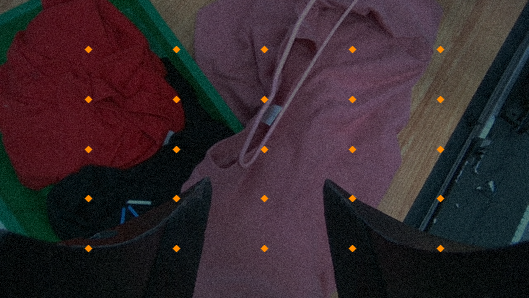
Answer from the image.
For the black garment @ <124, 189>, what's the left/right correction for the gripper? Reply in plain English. That's 15.8 cm to the left.
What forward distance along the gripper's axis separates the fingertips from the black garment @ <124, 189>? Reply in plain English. Approx. 7.3 cm.
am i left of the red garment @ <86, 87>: No.
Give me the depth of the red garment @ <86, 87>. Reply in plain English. About 27.8 cm from the camera.
